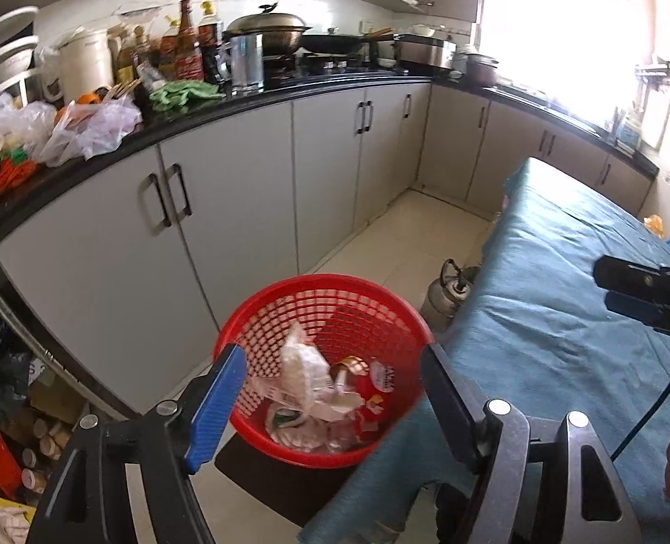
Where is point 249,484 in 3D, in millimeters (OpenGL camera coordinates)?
(-110, -275, -295)

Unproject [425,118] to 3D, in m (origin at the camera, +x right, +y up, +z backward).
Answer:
(0.532, 0.893, -1.497)

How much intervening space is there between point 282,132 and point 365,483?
778mm

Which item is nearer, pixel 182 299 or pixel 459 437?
pixel 459 437

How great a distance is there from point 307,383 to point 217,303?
0.64m

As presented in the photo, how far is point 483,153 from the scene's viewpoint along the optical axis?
142.7 cm

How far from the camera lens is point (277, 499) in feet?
0.93

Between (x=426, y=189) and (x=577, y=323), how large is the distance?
1724mm

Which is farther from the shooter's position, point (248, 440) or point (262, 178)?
point (262, 178)

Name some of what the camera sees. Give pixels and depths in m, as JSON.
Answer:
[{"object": "green cloth", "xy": [182, 93], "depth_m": 0.513}, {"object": "red basket", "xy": [258, 315], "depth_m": 0.309}, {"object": "small gas cylinder", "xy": [445, 295], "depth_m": 0.993}, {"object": "kitchen counter", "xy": [287, 90], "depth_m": 0.647}, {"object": "pale tiled floor", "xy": [411, 219], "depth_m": 1.574}, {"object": "lidded wok", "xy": [268, 28], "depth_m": 0.680}]

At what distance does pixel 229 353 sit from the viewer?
0.10m

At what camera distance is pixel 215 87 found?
0.59m

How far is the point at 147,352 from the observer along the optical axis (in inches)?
25.29

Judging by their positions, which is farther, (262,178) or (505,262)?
(262,178)

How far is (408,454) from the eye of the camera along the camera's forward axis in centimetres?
15.9

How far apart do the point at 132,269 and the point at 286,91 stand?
56.7 cm

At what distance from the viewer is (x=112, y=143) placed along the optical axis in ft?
1.17

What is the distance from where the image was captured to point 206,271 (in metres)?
0.72
